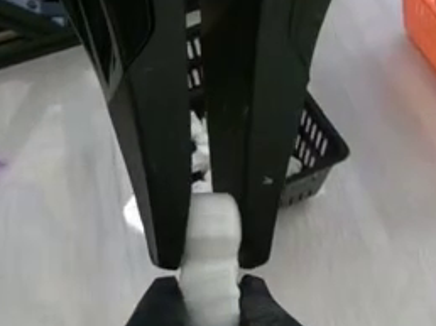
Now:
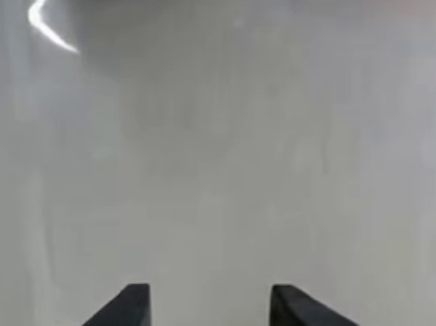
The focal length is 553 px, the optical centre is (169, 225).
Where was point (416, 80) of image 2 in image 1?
out of view
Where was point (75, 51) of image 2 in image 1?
hidden
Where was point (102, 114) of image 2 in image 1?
out of view
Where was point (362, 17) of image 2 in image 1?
out of view
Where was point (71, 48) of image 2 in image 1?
hidden
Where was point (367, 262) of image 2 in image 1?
out of view
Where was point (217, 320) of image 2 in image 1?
out of view
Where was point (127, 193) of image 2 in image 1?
out of view
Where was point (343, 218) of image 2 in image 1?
out of view
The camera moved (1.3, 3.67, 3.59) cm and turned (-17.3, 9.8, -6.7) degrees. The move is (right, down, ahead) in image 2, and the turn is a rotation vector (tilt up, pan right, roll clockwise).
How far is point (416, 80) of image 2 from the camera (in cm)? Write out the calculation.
Match in image 1: out of view, so can't triangulate
Depth by eye ≈ 31.0 cm
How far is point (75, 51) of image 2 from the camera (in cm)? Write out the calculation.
Match in image 1: hidden, so can't triangulate
Depth by eye ≈ 31.1 cm
